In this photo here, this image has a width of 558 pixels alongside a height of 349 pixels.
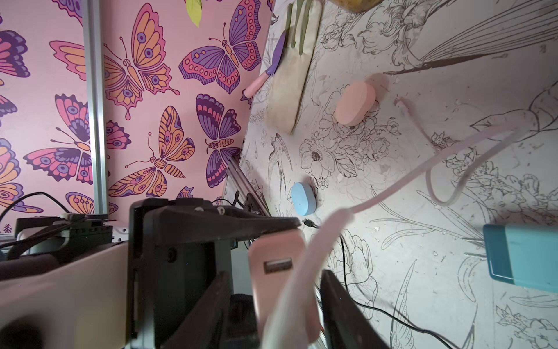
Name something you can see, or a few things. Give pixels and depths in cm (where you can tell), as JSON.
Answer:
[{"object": "pink plastic charger block", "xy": [277, 250], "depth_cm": 8.4}, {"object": "pink cable", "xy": [393, 191]}, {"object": "pink oval headset case", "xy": [356, 102], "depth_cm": 27.0}, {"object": "cream glove", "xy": [290, 90], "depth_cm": 42.6}]

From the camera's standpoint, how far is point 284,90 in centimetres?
44.3

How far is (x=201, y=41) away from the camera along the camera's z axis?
556 mm

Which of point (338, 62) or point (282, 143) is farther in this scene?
point (282, 143)

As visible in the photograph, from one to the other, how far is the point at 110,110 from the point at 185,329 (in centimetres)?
65.8

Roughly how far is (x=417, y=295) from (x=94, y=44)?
73.7cm

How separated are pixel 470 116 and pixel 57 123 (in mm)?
809

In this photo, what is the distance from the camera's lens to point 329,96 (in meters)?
0.344

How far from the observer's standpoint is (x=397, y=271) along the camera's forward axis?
0.785ft

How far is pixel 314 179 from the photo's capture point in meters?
0.365

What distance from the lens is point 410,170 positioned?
232mm

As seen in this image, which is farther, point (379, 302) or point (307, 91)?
point (307, 91)

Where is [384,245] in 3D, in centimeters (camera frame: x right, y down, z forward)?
(14.3, 9.0, 25.4)

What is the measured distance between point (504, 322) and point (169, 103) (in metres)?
0.727

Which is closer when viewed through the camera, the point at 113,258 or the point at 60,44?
the point at 113,258

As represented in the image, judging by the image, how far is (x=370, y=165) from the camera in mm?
275

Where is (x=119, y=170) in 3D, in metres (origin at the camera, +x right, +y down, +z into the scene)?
(-0.476, -0.002, 0.606)

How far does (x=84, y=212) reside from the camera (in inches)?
24.39
